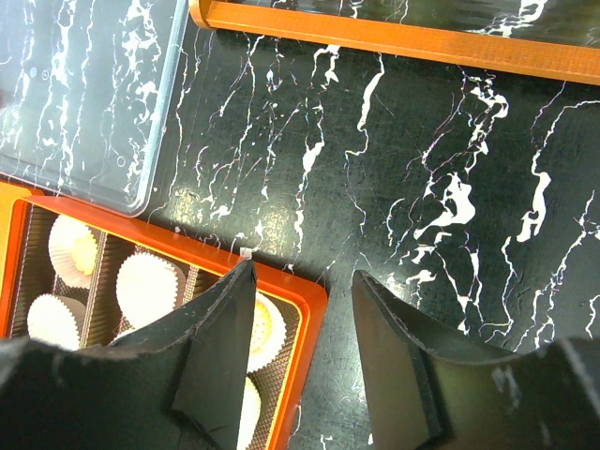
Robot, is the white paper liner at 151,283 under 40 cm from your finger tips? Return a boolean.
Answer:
true
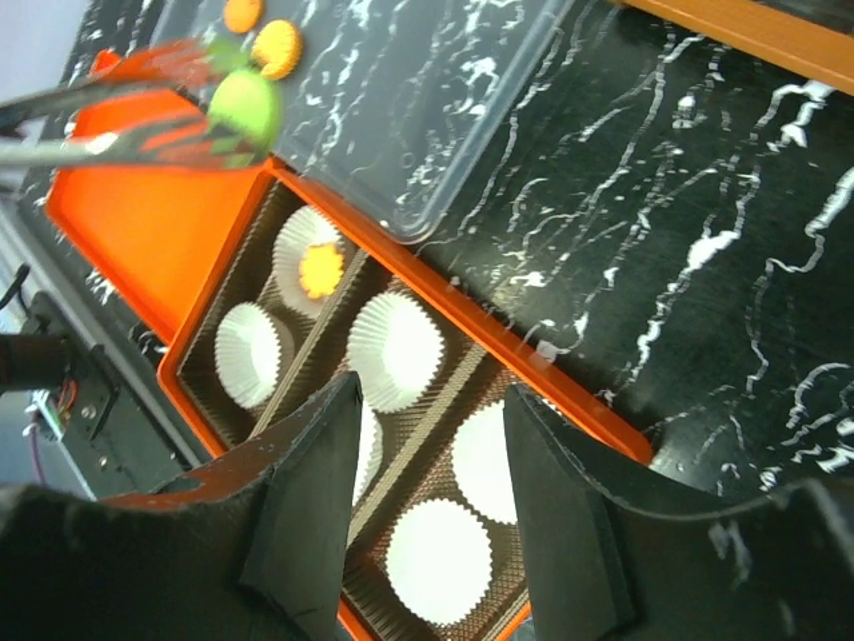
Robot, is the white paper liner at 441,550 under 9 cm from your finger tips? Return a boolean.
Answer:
false
